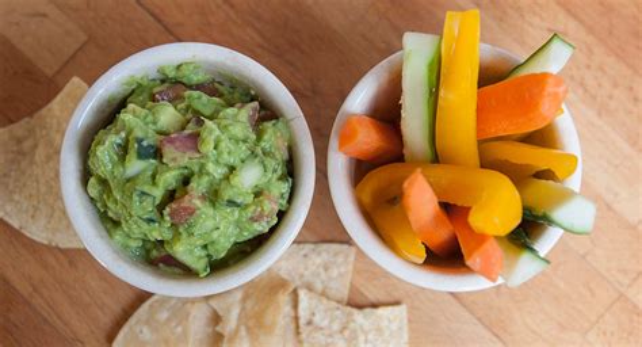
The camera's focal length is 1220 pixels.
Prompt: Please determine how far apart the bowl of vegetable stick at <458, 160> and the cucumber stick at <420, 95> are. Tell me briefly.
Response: roughly 2.7 centimeters

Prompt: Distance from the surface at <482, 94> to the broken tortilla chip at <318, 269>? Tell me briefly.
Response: approx 12.5 centimeters

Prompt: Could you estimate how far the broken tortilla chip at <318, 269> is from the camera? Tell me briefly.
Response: The depth is 52.3 centimeters.

